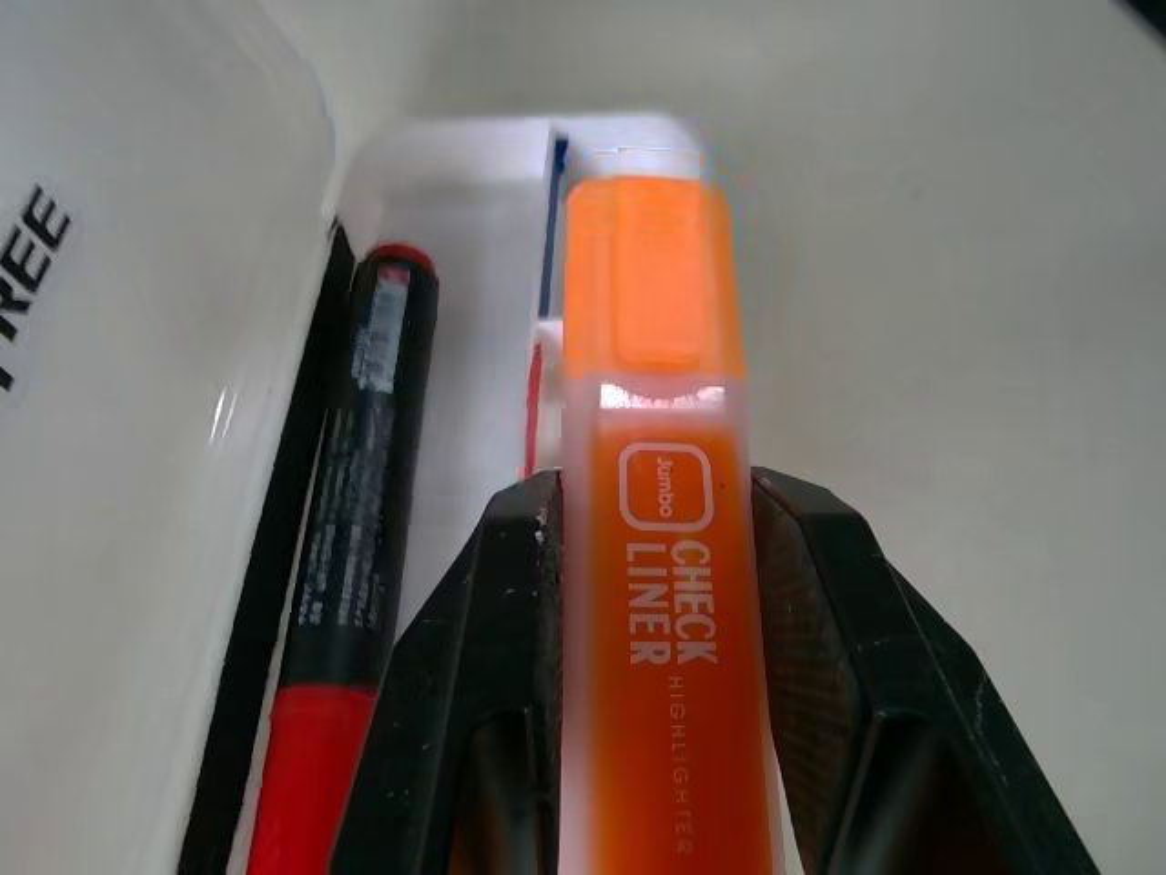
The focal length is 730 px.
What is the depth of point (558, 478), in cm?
10.0
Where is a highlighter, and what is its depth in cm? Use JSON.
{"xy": [669, 775], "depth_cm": 8.0}
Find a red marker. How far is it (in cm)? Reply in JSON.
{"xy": [341, 624], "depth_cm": 12.0}
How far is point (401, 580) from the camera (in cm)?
13.2
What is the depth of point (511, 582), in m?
0.074
